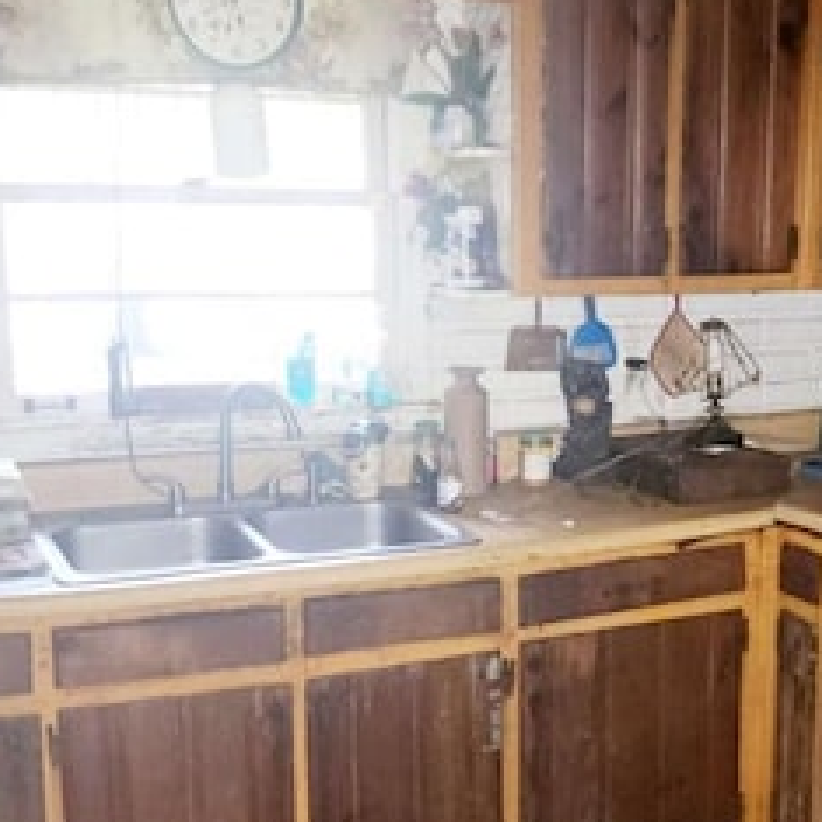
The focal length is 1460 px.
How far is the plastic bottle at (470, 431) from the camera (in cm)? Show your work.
Edge pixels: (463, 365), (470, 498)
Real span ≈ 29.9 cm
Apparent span = √((470 − 463)² + (498 − 365)²) = 133 px
Distance from the camera = focal length × real span / apparent span = 1460 × 29.9 / 133 = 328.2 cm
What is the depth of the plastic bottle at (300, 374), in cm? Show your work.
Edge pixels: (306, 332), (306, 407)
Real span ≈ 16.5 cm
Apparent span = 407 − 332 = 75 px
Distance from the camera = focal length × real span / apparent span = 1460 × 16.5 / 75 = 321.2 cm
